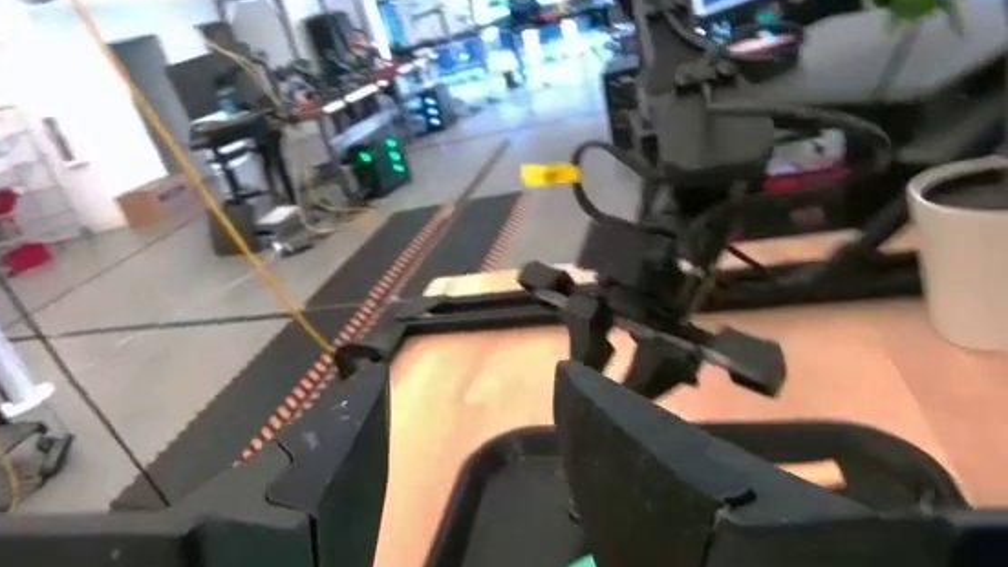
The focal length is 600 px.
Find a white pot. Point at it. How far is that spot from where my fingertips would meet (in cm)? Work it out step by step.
Where the fingertips would meet: pixel (482, 395), depth ≈ 11.0 cm
White pot: pixel (961, 231), depth ≈ 47.1 cm
Forward = object depth − fingertip depth = 47.1 − 11.0 = 36.1 cm
Right of the fingertips ≈ 41.9 cm
Down from the fingertips ≈ -6.7 cm
Distance = √(forward² + right² + down²) = √(36.1² + 41.9² + (-6.7)²) = 55.7 cm
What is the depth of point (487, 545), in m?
0.47
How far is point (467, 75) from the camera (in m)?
5.44
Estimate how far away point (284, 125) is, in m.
4.07
